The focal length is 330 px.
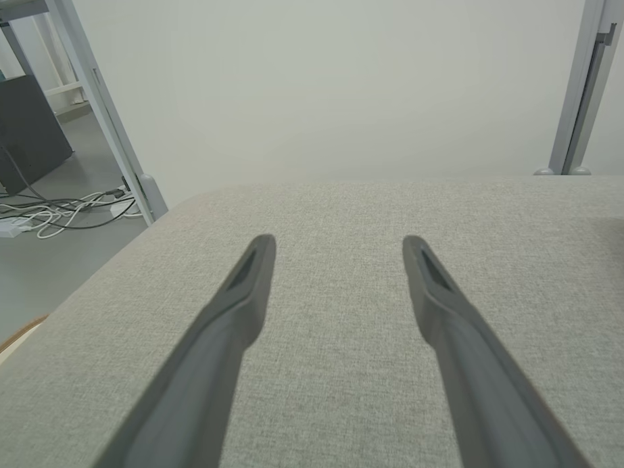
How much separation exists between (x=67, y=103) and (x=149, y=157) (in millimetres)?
2513

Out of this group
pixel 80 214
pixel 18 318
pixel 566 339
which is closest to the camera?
pixel 566 339

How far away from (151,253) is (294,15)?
19.08 inches

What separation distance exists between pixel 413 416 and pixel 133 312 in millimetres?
237

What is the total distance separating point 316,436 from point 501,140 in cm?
63.5

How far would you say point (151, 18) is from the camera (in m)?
0.656

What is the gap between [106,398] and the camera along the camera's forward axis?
9.05 inches

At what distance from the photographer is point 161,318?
279 mm

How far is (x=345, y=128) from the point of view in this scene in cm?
68.1

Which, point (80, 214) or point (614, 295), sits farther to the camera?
point (80, 214)

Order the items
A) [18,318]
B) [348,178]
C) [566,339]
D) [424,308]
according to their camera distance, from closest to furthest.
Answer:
1. [424,308]
2. [566,339]
3. [348,178]
4. [18,318]

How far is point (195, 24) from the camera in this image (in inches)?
25.19

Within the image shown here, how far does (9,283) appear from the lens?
102.7cm

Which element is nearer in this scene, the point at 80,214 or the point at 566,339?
the point at 566,339

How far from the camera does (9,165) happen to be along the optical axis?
1500 mm

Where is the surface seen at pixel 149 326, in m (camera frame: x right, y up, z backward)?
(-0.126, -0.073, -0.275)

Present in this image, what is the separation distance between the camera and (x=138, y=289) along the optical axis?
32.1cm

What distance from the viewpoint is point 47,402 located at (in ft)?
0.781

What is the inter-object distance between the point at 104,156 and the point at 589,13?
2003mm

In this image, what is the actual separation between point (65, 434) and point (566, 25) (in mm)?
778

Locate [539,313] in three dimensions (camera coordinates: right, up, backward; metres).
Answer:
(0.153, -0.054, -0.207)

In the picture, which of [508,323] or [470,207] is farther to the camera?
[470,207]

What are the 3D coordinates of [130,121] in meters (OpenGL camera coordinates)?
(-0.426, 0.268, -0.816)
